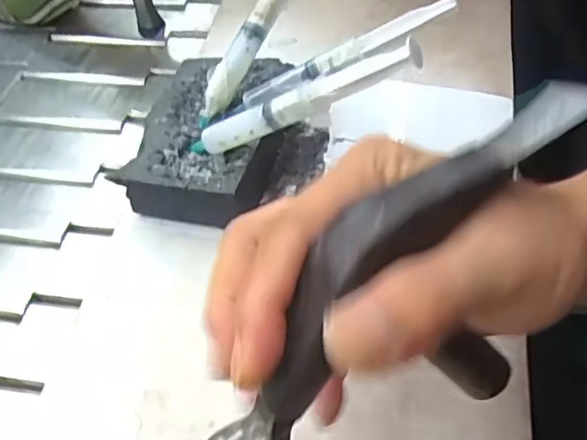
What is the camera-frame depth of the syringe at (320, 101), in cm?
32.3
